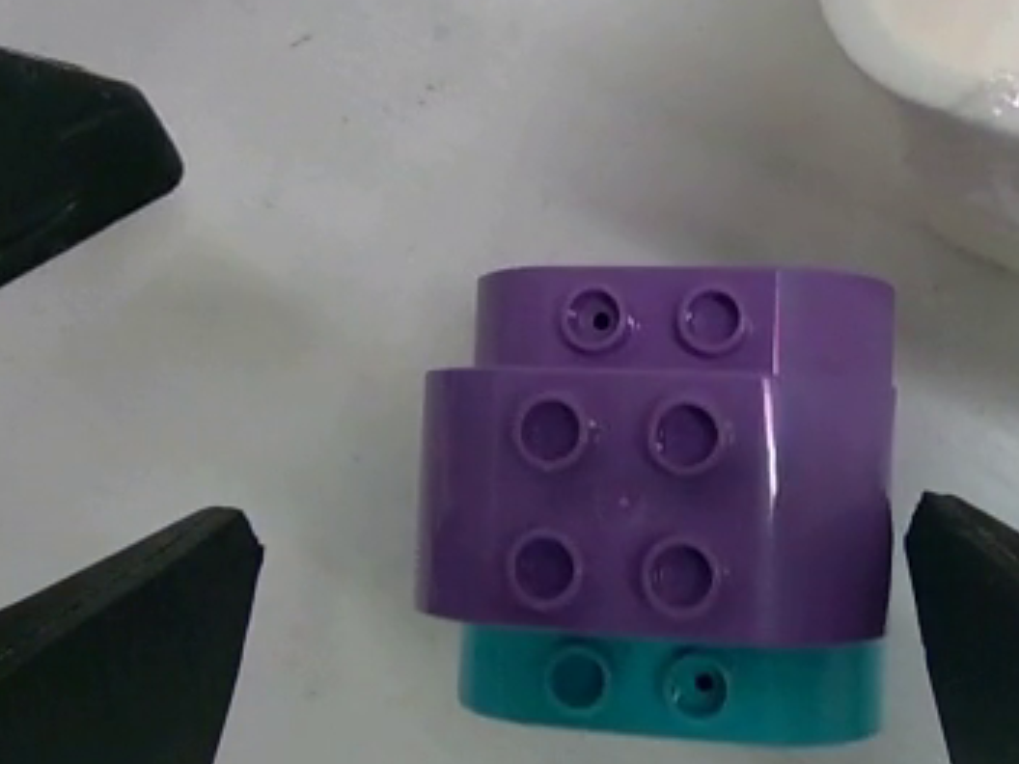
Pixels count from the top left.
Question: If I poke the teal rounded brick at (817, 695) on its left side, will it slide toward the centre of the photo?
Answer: No

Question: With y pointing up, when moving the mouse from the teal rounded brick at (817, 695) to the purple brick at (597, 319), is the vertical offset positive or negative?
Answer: Positive

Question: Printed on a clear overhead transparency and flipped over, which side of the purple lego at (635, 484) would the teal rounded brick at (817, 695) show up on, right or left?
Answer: Left

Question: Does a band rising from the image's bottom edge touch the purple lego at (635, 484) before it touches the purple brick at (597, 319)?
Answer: Yes

